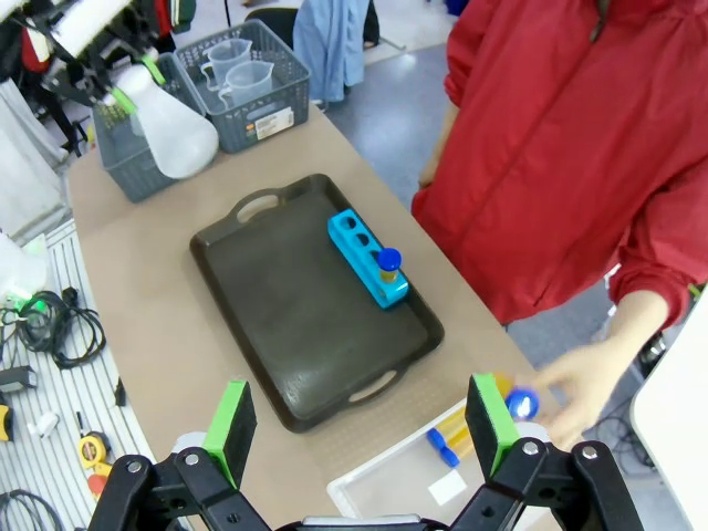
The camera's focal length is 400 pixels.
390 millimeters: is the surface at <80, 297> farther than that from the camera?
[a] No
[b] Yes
b
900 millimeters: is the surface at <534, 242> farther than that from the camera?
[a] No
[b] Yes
a
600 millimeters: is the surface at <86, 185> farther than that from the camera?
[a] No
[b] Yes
b
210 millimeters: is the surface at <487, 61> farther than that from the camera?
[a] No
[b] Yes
b
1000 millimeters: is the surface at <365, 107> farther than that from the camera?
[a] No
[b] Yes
b
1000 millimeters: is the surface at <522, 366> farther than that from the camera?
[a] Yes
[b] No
b
